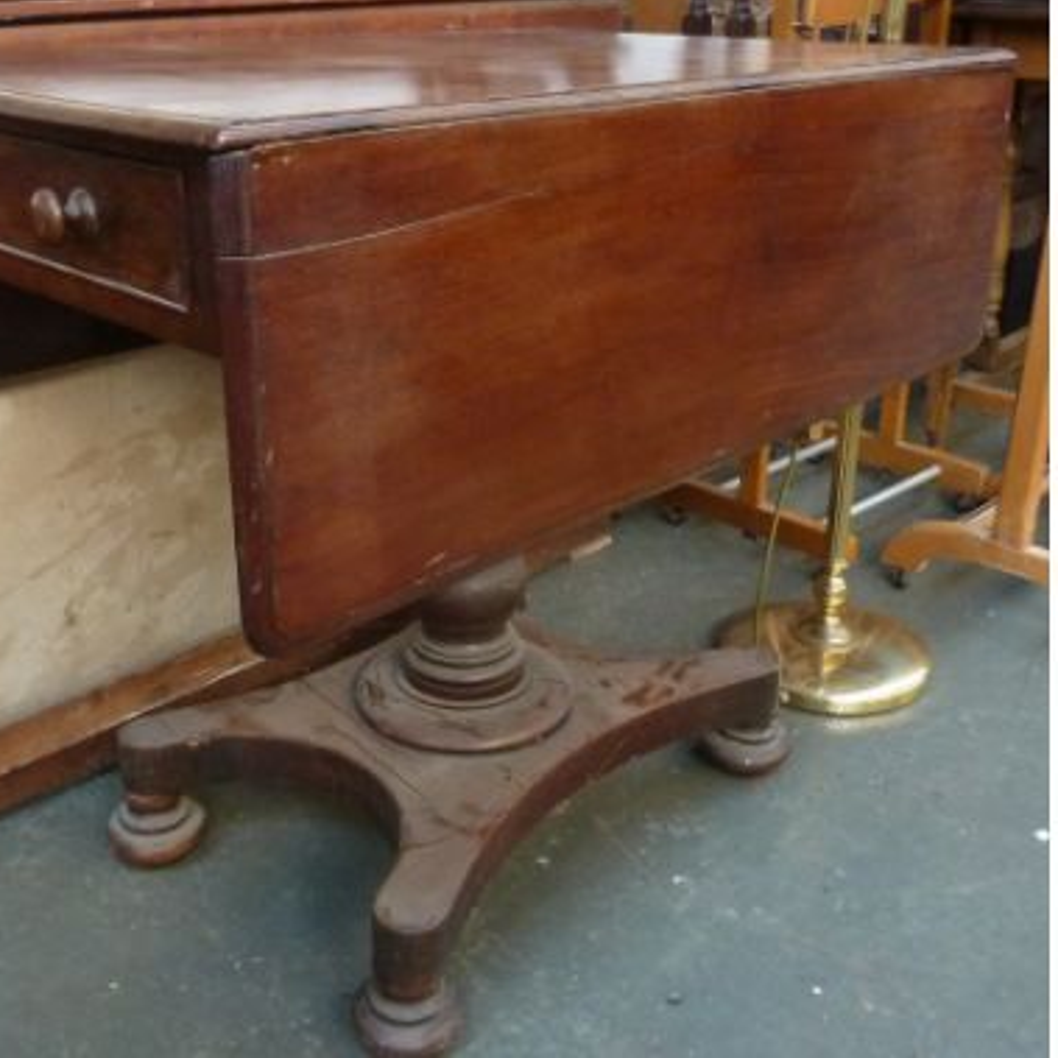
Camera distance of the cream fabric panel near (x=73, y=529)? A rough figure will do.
244 cm.
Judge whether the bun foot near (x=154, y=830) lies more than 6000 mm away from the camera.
nope
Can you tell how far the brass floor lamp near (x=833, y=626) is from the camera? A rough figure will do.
I'd say 273 cm.
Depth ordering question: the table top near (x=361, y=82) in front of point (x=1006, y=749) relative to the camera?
yep
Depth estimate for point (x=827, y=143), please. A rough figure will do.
Roughly 199 cm from the viewpoint.
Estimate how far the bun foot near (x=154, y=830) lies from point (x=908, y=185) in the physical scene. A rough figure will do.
I'd say 109 cm.
